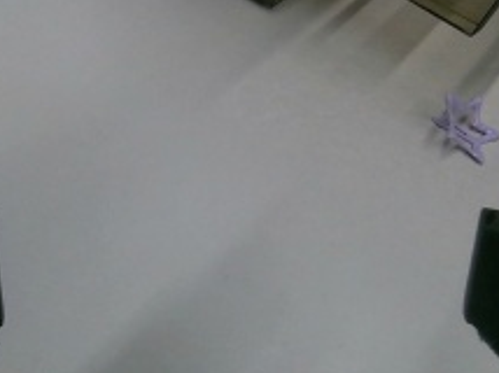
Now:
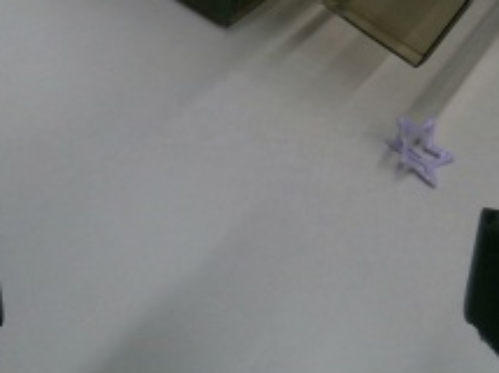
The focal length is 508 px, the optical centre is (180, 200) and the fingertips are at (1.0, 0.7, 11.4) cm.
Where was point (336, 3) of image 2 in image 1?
out of view
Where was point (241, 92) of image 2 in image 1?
[284, 71]
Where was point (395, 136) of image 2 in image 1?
[441, 113]
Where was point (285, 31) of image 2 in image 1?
[330, 11]
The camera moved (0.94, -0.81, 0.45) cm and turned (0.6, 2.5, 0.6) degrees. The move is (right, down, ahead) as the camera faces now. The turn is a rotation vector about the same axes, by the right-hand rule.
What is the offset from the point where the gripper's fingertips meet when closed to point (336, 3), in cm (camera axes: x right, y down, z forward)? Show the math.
In image 1: out of view, so can't triangulate
Estimated depth ≈ 19.7 cm
Right of the camera = (x - centre x) * depth / focal length = (336 - 180) * 19.7 / 508 = 6.0 cm
Down from the camera = (y - centre y) * depth / focal length = (3 - 200) * 19.7 / 508 = -7.6 cm
From the fingertips = (right, down, depth) - fingertips = (6.0, -7.6, 19.7) - (1.0, 0.7, 11.4) = (5.0, -8.3, 8.3) cm
Between the fingers? no
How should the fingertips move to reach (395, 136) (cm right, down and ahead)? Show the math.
In image 1: (441, 113)
Lens distortion: small
With the camera's turn undone = (441, 113) rotated by (-0.6, -2.5, -0.6) degrees = (412, 118)
Disparity in y = 118 - 136 = -18 px
Pixels from centre = 118 - 200 = -82 px
Depth = (focal length * move down - pixels from centre * move ahead) / disparity = (508 * (-0.81) - (-82) * 0.45) / (-18) = (-411.48 - (-36.9)) / (-18) = -374.58 / (-18) = 20.8 cm
Right of the camera = (x - centre x) * depth / focal length = (395 - 180) * 20.8 / 508 = 8.8 cm
Down from the camera = (y - centre y) * depth / focal length = (136 - 200) * 20.8 / 508 = -2.6 cm
From the fingertips = (right, down, depth) - fingertips = (8.8, -2.6, 20.8) - (1.0, 0.7, 11.4) = (7.8, -3.3, 9.4) cm
Between the fingers? no
